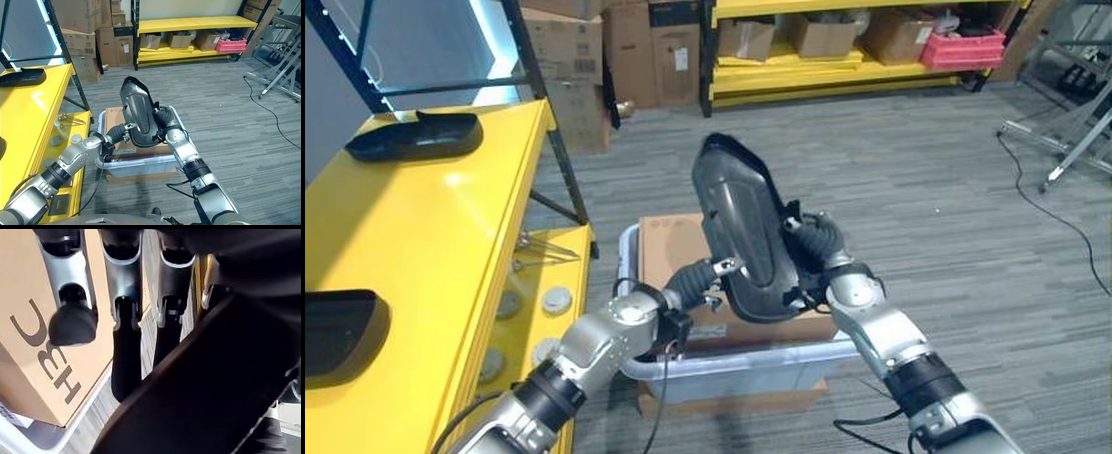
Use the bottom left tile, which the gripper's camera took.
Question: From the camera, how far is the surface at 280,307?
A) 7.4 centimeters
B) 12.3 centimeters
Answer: A

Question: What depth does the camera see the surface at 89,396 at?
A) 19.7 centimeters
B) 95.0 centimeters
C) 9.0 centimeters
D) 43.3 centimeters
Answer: D

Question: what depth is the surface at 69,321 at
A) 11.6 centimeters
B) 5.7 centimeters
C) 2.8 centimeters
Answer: A

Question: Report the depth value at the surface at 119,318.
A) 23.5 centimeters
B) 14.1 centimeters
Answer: B

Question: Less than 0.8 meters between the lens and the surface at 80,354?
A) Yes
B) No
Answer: A

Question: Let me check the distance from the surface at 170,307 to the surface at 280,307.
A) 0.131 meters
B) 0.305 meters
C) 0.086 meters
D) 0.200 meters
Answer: C

